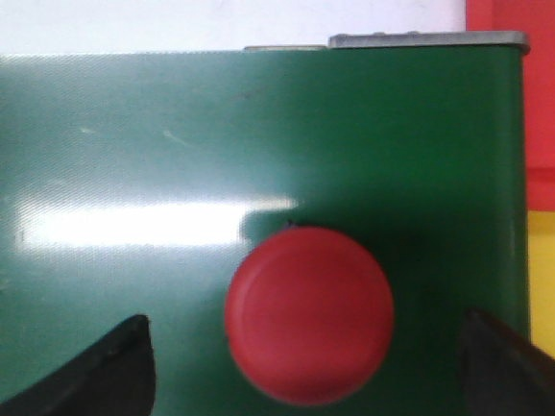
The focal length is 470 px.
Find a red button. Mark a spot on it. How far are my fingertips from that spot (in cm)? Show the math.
Where the fingertips would meet: pixel (316, 349), depth ≈ 11.7 cm
Red button: pixel (310, 298), depth ≈ 12.1 cm
Ahead = object depth - fingertip depth = 12.1 - 11.7 = 0.4 cm
Right of the fingertips ≈ -0.1 cm
Down from the fingertips ≈ -1.2 cm
Straight-line distance = √(ahead² + right² + down²) = √(0.4² + (-0.1)² + (-1.2)²) = 1.3 cm
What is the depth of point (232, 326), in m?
0.122
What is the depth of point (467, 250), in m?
0.184
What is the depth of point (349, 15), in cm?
25.9
